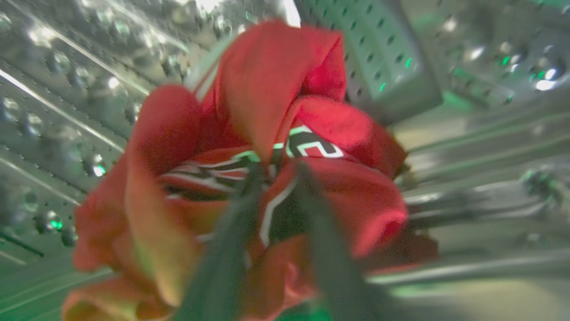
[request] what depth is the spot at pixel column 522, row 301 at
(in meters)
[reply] 0.158
